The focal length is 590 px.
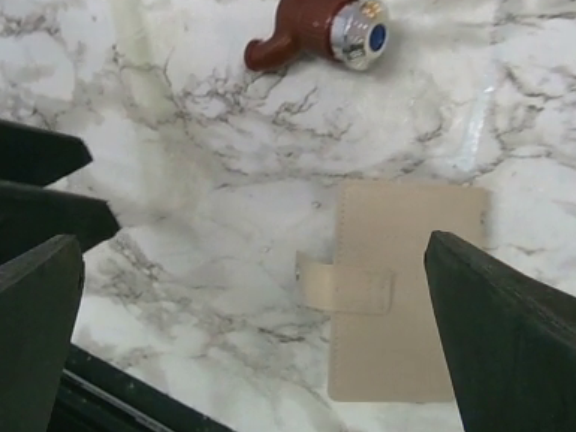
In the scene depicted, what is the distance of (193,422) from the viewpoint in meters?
0.390

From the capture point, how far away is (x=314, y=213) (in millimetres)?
349

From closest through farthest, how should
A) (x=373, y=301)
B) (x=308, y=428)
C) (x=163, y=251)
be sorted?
(x=373, y=301) < (x=308, y=428) < (x=163, y=251)

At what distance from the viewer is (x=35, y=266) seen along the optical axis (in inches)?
4.74

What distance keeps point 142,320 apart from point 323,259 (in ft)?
0.469

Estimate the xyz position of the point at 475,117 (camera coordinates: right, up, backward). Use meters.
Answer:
(0.099, 0.052, -0.308)

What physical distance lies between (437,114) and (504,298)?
23.2cm

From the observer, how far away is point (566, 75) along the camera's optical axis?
288 millimetres

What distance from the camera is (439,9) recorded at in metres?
0.317

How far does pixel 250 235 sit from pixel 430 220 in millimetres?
125

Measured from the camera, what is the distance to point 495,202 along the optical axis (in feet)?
0.996

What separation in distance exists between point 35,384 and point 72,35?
386mm

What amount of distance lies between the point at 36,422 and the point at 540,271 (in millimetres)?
247

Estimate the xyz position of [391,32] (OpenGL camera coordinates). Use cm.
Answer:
(5.9, 10.5, -32.9)

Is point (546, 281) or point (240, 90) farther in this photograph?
point (240, 90)

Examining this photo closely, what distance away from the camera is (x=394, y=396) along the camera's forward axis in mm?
283

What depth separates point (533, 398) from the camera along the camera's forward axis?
91mm

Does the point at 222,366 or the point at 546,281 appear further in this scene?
the point at 222,366

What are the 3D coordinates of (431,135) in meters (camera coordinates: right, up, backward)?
(0.078, 0.044, -0.318)

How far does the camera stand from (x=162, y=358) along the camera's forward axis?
15.73 inches

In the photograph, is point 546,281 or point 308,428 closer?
point 546,281

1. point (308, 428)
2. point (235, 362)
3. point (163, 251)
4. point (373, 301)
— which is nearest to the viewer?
point (373, 301)

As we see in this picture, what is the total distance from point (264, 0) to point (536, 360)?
32.4cm
